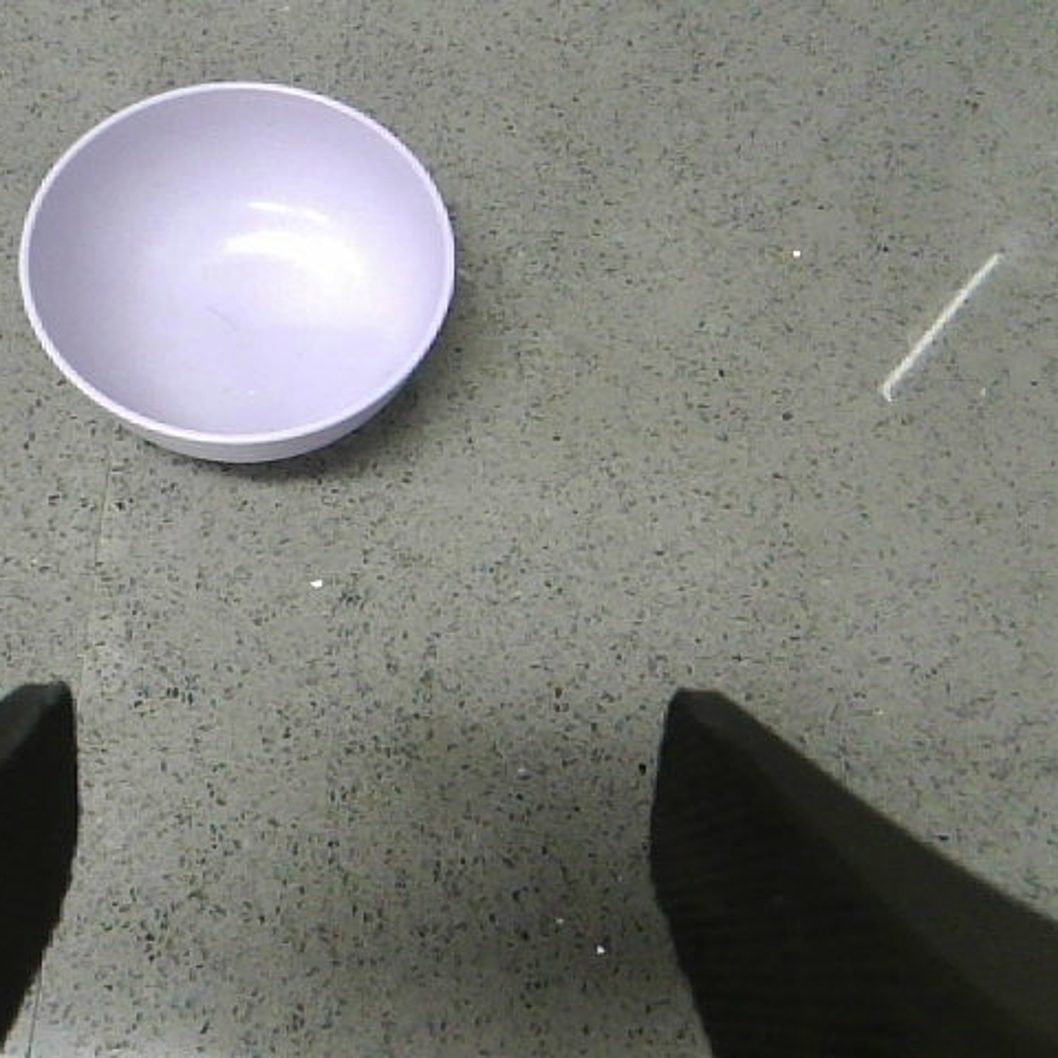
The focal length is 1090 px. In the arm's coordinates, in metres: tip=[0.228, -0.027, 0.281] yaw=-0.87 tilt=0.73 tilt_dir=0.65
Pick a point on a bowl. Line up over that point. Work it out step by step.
Bowl: pixel (239, 265)
Going straight down, the gripper lands at: (320, 857)
Error right in the picture ≈ -0.034 m
Error up in the picture ≈ 0.200 m
Picture right, in the arm's axes = (cos(yaw), sin(yaw)) = (cos(-0.87), sin(-0.87)) = (0.645, -0.764)
Picture up, in the arm's axes = (-sin(yaw), cos(yaw)) = (0.764, 0.645)
Move = error right · picture right + error up · picture up = -0.034 · (0.645, -0.764) + 0.200 · (0.764, 0.645) = (0.131, 0.155) m
New position = tip + move = (0.228, -0.027) + (0.131, 0.155) = (0.359, 0.128) m
Length of the move = √(0.131² + 0.155²) = 0.203 m
Lined up already (within 0.02 m)? 0.203 ≥ 0.02, so no
